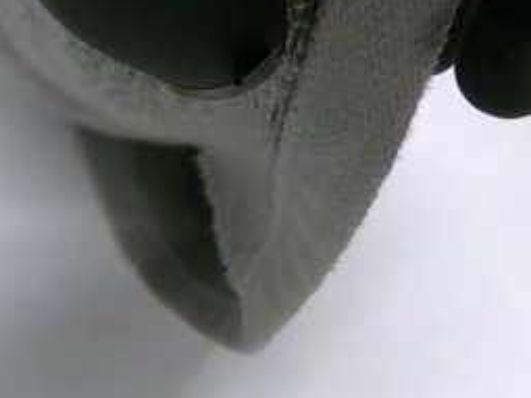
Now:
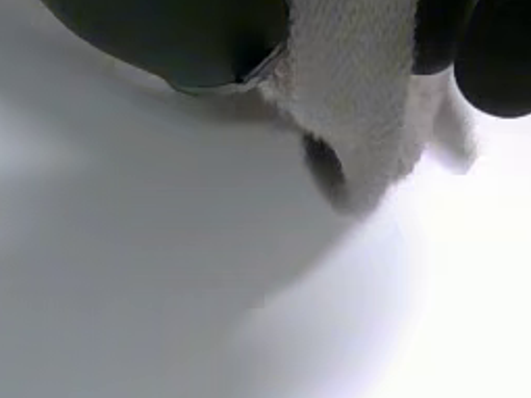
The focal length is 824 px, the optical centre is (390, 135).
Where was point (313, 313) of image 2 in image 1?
[443, 248]
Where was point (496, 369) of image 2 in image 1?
out of view
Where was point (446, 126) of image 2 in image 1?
out of view
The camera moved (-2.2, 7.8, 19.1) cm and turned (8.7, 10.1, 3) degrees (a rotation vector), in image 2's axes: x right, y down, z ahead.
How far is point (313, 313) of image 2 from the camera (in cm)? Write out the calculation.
Same point in image 1: (443, 248)
Lens distortion: small
Without the rotation = (443, 248) rotated by (-8.7, -10.1, -3) degrees = (306, 381)
Disparity in y = 381 - 313 = 68 px
Pixels from centre = 381 - 135 = 246 px
Depth = (focal length × move down - pixels from centre × move ahead) / disparity = (824 × 7.8 - 246 × 19.1) / 68 = (6427.2 - 4698.6) / 68 = 1728.6 / 68 = 25.4 cm
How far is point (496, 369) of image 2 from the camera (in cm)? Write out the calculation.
Same point in image 1: out of view, so can't triangulate
Depth ≈ 32.4 cm
